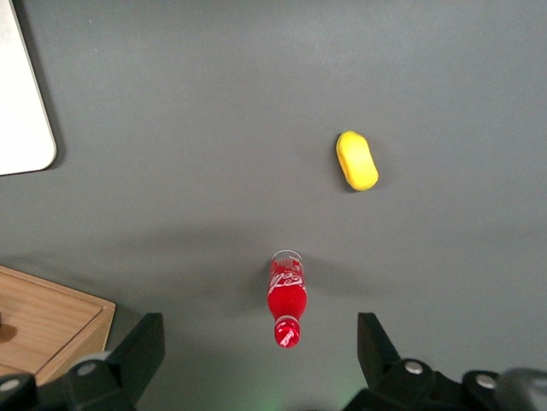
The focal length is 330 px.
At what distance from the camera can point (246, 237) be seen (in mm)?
523

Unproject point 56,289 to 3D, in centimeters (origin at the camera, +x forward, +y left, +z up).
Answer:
(52.8, 35.7, -13.6)

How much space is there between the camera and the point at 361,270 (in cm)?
53.7

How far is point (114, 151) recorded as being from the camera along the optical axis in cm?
48.8

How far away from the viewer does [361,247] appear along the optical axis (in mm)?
527

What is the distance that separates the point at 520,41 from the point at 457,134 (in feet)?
0.471

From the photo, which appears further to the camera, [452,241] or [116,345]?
[116,345]

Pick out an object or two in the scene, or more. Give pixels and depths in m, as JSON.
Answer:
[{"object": "coke bottle", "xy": [287, 294], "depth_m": 0.414}]

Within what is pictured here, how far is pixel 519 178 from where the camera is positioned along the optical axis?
0.498m

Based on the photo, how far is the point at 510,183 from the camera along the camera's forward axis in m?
0.500

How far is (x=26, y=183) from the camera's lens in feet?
1.645

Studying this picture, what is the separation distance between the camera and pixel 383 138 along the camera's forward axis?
1.585ft

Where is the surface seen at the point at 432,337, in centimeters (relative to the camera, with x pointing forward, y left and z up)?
(56.9, -27.0, -22.9)

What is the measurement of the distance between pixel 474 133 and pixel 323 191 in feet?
0.778

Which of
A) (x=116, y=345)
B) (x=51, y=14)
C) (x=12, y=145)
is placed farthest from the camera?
(x=116, y=345)

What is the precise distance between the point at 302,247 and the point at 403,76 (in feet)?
0.956

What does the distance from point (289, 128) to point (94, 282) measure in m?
0.405

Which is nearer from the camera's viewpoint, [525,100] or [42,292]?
[525,100]
